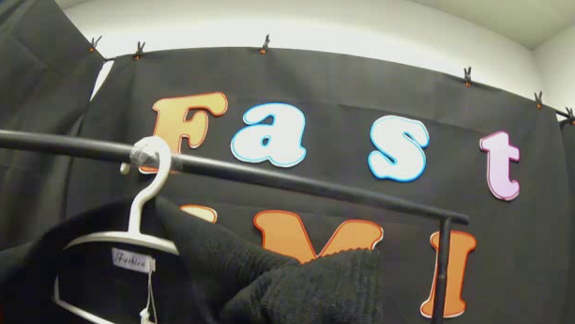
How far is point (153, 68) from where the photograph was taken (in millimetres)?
1132

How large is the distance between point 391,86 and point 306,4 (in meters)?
0.737

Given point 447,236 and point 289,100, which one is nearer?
point 447,236

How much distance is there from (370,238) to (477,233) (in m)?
0.400

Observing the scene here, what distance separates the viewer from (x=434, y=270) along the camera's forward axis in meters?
0.772

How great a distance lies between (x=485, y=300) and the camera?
2.422ft

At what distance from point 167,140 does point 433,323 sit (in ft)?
3.250

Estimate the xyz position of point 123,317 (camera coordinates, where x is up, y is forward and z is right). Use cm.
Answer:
(-16.6, 23.9, -18.3)

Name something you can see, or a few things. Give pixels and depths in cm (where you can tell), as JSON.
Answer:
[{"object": "white hanger", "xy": [135, 237]}, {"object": "black rail", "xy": [265, 176], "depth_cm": 31.8}]

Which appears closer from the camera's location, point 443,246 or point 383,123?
point 443,246

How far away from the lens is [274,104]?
101.3 cm

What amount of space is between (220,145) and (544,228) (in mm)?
1240

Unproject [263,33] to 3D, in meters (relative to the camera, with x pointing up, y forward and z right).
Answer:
(0.651, 1.216, -0.131)

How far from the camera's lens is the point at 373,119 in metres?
0.950

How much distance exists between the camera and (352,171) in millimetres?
887

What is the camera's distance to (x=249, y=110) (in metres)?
1.016

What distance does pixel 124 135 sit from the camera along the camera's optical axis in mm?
1036

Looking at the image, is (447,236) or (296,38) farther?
(296,38)
